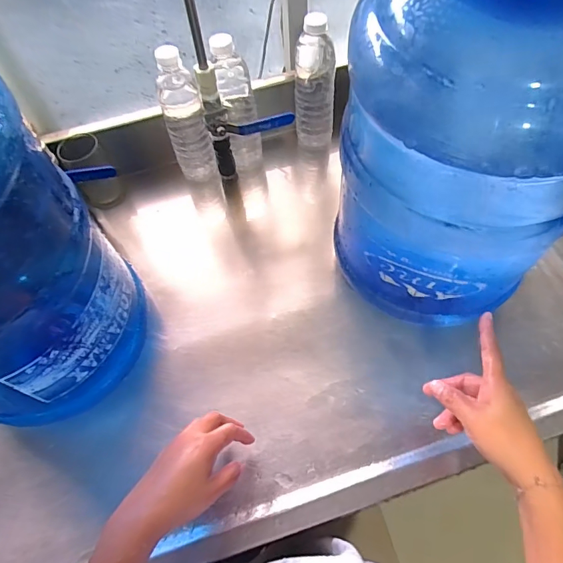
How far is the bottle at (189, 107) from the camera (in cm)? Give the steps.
Endpoints: (164, 44), (202, 183)
Actual size ≈ 22.1 cm
Apparent size = √((202 - 164)² + (183 - 44)²) = 144 px
Focal length ≈ 440 px
Depth = focal length · actual size / apparent size = 440 · 22.1 / 144 = 67.5 cm
